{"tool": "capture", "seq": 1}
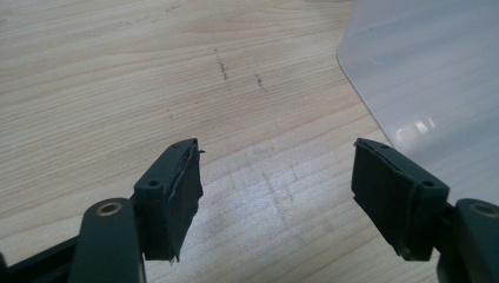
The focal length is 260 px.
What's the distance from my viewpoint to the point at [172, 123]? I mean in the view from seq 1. 16.2 cm
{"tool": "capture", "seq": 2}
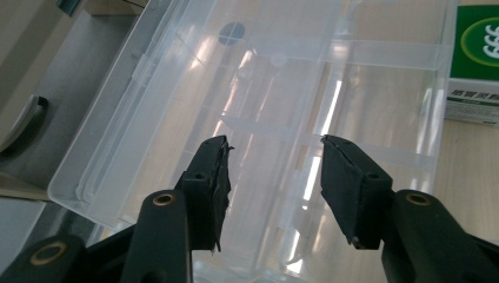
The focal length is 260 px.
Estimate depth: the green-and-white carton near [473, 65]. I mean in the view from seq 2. 22.3 cm
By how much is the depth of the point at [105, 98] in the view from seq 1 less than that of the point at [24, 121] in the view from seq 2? 123.9 cm
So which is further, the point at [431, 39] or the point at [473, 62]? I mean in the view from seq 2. The point at [431, 39]
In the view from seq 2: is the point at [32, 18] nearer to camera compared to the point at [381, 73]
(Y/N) N
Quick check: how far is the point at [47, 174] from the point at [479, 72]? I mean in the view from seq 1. 28.8 cm
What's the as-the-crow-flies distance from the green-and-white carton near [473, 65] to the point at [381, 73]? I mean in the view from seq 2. 11.4 cm
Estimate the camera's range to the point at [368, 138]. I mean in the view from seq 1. 15.7 cm
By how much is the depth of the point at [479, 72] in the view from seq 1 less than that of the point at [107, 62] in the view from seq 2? 128.7 cm
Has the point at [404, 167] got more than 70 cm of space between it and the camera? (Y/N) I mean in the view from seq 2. N
